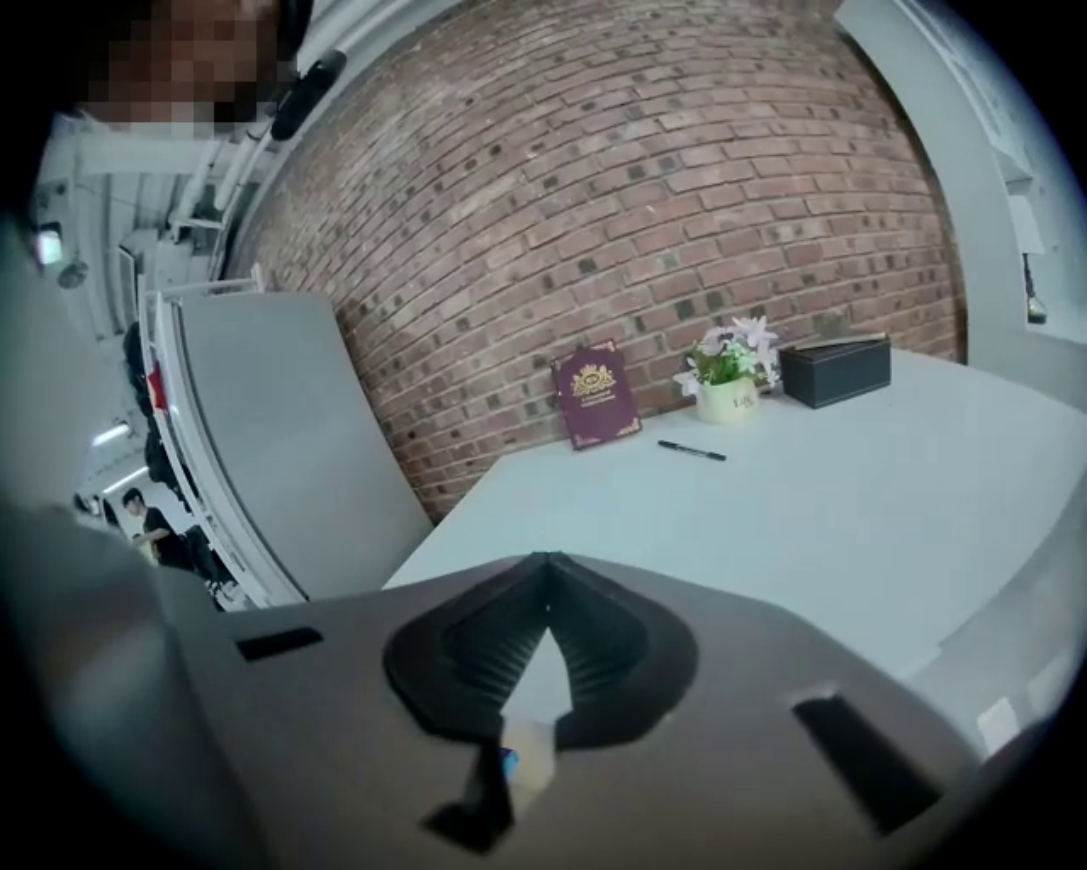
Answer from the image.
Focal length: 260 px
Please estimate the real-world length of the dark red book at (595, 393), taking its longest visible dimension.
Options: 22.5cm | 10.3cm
22.5cm
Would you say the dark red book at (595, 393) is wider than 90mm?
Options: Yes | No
Yes
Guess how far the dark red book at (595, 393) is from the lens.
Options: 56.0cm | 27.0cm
56.0cm
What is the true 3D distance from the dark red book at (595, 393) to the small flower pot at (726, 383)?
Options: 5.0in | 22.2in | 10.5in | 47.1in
10.5in
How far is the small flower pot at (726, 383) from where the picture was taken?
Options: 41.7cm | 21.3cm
41.7cm
